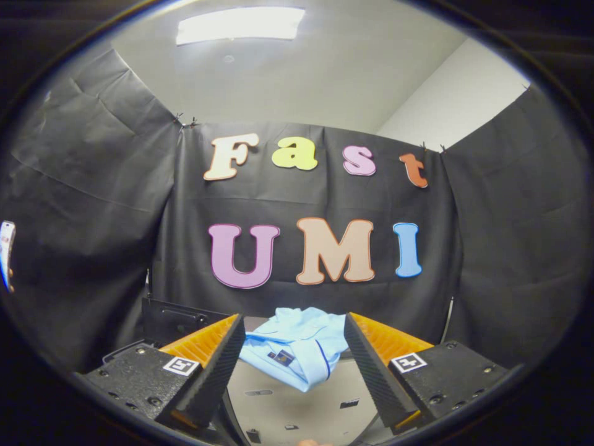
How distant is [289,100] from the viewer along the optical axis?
179.5 cm

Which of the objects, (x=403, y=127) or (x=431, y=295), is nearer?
(x=431, y=295)

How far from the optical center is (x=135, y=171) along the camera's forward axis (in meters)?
0.640

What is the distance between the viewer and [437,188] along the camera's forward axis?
3.166 feet

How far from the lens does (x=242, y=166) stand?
0.916 metres

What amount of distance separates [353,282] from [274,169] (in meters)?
0.670

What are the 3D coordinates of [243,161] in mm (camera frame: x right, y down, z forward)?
(-259, -340, 919)

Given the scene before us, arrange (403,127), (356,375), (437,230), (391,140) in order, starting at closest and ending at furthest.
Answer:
(356,375), (437,230), (391,140), (403,127)

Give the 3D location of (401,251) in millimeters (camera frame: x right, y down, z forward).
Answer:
(461, 138, 799)

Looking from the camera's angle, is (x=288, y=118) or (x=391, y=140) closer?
(x=391, y=140)

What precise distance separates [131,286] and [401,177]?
55.75 inches

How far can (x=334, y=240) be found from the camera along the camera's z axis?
0.786 meters

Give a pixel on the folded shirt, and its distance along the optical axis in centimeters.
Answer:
[297,350], 26.2 centimeters

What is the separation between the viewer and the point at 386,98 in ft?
5.550

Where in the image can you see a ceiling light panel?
(241, 25)

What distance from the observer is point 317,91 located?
1.697m

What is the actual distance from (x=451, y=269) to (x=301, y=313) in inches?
33.29

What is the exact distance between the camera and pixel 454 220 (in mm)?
887

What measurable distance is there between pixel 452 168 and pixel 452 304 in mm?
949
